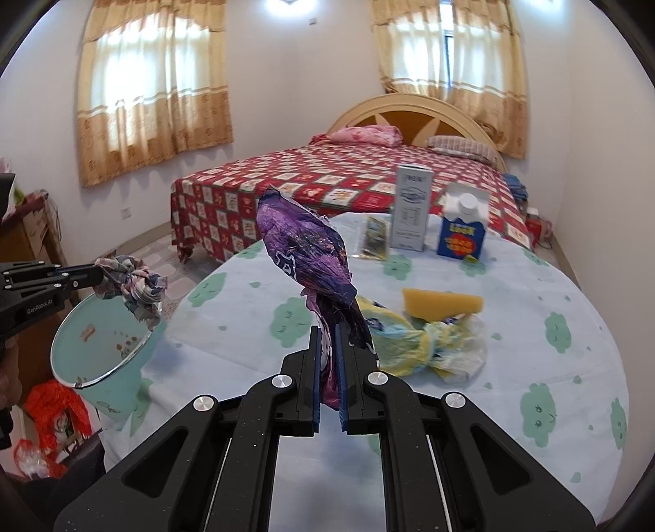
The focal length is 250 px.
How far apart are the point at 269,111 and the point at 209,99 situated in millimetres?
839

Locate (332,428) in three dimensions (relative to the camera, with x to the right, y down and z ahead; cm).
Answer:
(0.6, 11.9, 16.2)

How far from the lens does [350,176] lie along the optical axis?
2.593 ft

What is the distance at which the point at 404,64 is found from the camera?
1.836m

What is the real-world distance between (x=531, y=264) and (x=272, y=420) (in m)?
0.454

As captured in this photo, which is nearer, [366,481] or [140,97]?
[366,481]

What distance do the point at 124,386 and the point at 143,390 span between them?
9.4 cm

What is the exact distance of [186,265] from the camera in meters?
1.551

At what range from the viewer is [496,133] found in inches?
65.78

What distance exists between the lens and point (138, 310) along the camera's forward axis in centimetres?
18.2

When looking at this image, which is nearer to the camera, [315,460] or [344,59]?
[315,460]

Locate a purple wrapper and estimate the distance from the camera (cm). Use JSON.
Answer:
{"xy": [304, 253], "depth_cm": 14.7}

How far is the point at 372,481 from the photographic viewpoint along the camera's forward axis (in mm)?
121

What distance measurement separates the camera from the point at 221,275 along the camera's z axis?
0.326 meters

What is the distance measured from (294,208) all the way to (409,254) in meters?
0.258

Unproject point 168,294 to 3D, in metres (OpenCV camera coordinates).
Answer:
(-0.917, 0.149, 1.284)

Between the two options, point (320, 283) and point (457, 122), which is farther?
point (457, 122)

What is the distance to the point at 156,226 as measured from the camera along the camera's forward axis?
6.366 ft

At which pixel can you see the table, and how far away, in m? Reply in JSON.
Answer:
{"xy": [511, 327], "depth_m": 0.228}
